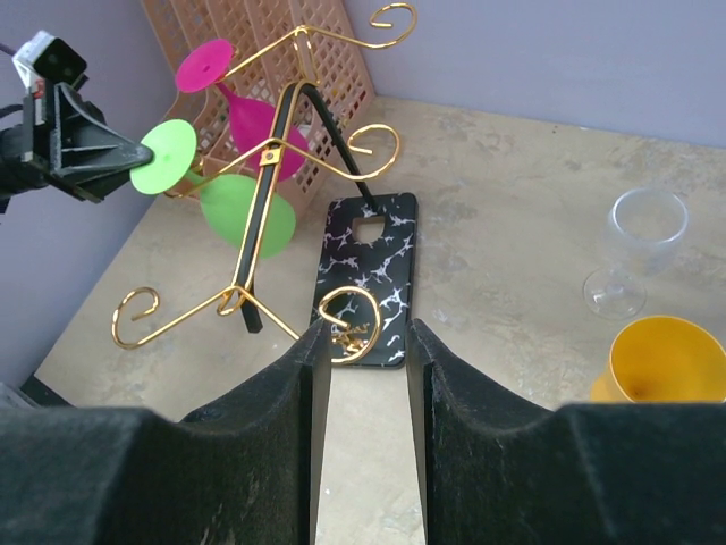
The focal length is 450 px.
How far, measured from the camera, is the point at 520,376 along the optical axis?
1.742 feet

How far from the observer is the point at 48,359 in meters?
0.767

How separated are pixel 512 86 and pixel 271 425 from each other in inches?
27.58

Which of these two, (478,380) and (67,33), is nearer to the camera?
(478,380)

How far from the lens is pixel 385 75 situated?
0.757 meters

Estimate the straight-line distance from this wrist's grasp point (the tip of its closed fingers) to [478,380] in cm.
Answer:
6.3

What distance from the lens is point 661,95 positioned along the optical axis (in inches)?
21.97

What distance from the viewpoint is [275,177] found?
0.396 m

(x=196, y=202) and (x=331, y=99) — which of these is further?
(x=196, y=202)

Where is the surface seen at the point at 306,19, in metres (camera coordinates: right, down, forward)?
(-0.088, -0.354, 0.606)

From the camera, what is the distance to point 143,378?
0.690m

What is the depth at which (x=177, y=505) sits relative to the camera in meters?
0.040

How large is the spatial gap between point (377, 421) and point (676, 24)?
0.567 meters

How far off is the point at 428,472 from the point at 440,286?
527 mm

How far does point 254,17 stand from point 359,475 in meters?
0.638

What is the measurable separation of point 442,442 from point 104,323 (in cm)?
83.8

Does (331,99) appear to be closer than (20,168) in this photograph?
No

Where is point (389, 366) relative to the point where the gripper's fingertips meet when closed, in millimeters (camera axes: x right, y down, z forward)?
(25, 96, 418)

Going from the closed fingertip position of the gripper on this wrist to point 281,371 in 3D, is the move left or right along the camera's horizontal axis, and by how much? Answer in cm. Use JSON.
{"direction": "left", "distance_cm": 1.8}

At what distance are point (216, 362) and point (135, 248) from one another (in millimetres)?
315

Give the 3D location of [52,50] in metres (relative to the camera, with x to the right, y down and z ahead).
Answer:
(-0.308, -0.220, 0.426)

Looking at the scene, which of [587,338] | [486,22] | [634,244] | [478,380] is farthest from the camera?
[486,22]

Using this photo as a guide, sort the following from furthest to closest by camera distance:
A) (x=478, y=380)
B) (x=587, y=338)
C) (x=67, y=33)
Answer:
(x=67, y=33), (x=587, y=338), (x=478, y=380)

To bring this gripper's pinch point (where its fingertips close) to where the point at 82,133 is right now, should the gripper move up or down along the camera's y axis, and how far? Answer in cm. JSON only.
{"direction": "up", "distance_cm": 15.2}

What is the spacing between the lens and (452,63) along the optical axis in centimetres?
67.0

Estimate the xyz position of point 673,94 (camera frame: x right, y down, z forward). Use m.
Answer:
(0.378, -0.229, 0.549)

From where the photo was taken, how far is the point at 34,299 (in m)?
0.759
